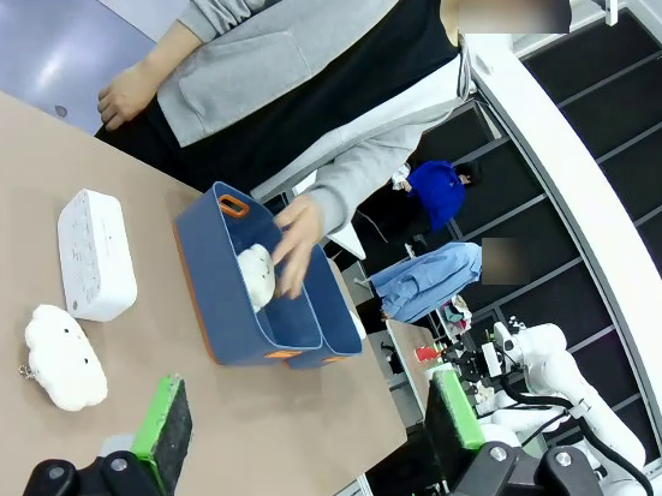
pixel 91,184 depth value: 0.516 metres
spatial distance pixel 91,184 to pixel 370,401: 0.816 metres
pixel 500,346 depth: 0.920 metres
direct distance pixel 548,173–pixel 630,103: 1.368 metres
viewer distance to pixel 630,103: 3.849 metres
point-to-point distance pixel 574,183–pixel 500,346: 3.866 metres
